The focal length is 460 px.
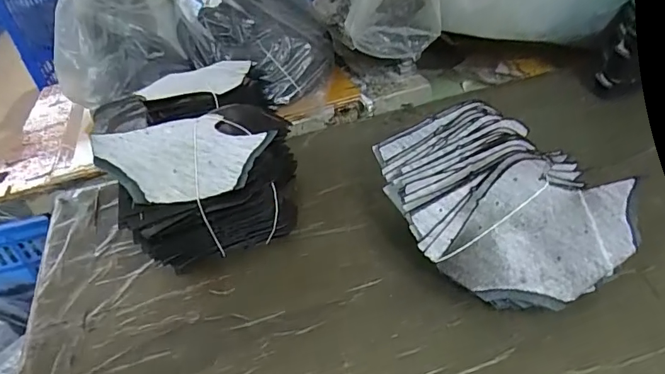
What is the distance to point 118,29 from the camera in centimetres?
57.1

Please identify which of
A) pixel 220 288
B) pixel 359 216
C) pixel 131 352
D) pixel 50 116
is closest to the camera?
pixel 131 352

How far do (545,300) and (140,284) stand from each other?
0.318m

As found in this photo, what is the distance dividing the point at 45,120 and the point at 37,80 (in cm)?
169.5

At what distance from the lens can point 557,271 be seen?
1.049 feet

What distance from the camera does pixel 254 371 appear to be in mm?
320

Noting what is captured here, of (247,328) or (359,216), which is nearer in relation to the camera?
(247,328)

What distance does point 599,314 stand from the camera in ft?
1.105

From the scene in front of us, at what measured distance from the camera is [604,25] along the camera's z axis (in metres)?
0.576

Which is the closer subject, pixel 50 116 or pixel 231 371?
pixel 231 371

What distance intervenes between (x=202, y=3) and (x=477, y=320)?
0.537m

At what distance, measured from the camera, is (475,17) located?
54.3cm

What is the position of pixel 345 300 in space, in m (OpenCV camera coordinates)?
(0.010, 0.090, 0.361)

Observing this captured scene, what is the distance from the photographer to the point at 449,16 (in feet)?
1.834

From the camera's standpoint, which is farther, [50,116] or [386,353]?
[50,116]

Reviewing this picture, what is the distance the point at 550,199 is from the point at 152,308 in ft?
1.032

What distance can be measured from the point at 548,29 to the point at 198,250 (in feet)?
1.573

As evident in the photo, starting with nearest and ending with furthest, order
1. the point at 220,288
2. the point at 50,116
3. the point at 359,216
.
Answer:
the point at 220,288
the point at 359,216
the point at 50,116

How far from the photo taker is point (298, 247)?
0.411 meters

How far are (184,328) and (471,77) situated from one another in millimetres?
551

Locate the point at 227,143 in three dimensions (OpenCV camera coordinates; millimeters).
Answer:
(-82, -34, 356)

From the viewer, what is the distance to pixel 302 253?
0.404m

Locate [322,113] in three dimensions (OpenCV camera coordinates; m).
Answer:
(-0.014, -0.098, 0.609)
